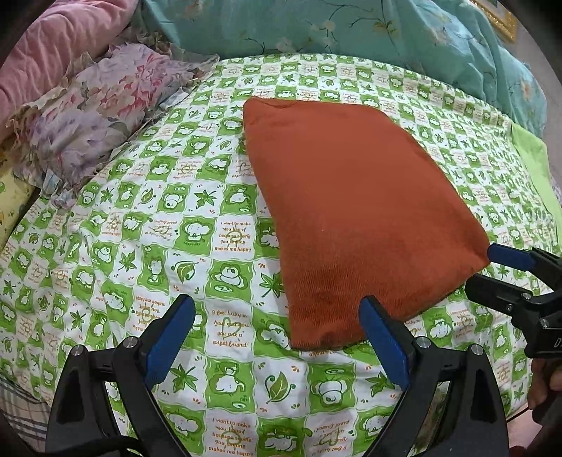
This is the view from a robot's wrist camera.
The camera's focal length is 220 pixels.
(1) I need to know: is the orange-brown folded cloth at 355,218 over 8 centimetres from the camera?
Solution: yes
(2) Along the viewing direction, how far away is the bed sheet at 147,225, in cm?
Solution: about 20.4 centimetres
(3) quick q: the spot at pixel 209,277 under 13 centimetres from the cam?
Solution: no
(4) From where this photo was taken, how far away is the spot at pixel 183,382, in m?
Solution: about 0.134 metres
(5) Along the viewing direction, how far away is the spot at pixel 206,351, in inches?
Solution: about 5.9 inches
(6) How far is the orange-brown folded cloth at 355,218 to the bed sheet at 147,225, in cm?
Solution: about 20.6 centimetres
